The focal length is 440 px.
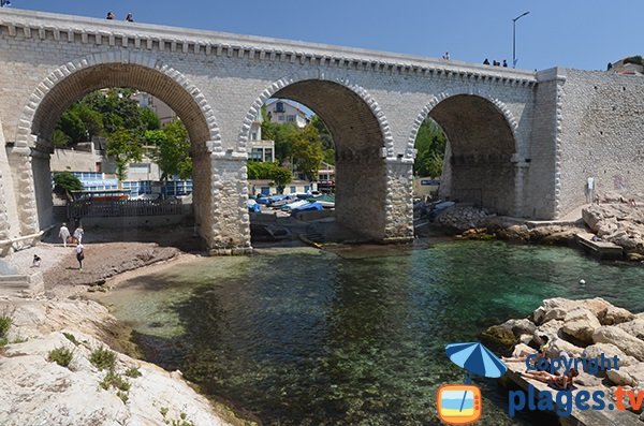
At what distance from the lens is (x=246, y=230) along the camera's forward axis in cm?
2327

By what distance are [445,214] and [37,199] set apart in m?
27.3

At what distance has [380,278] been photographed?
19266mm

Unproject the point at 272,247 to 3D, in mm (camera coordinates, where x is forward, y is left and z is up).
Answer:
(26156, 2969, -2043)

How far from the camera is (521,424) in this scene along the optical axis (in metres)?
8.30

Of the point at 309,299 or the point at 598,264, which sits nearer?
the point at 309,299

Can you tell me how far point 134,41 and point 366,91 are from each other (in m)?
12.3

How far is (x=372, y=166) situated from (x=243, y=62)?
34.4ft

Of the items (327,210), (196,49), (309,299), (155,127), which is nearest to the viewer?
(309,299)

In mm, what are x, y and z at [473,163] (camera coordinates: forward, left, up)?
(35719, -12339, 4011)

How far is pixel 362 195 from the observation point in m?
30.0

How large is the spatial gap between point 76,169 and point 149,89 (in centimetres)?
3072

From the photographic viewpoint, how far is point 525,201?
31750mm

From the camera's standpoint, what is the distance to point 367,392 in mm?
9422

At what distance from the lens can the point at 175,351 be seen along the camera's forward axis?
1137cm

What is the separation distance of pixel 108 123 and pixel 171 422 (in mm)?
64610

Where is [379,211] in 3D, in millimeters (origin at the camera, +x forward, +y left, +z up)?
(27672, -3614, 68)

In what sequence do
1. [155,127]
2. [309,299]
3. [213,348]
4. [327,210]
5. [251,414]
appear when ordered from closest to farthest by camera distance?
[251,414], [213,348], [309,299], [327,210], [155,127]

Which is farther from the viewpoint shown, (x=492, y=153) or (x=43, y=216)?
(x=492, y=153)

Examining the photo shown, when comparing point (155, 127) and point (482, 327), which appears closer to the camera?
point (482, 327)

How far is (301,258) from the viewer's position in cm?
2347

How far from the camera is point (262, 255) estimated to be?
23531 mm

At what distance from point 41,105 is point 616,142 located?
36461 millimetres
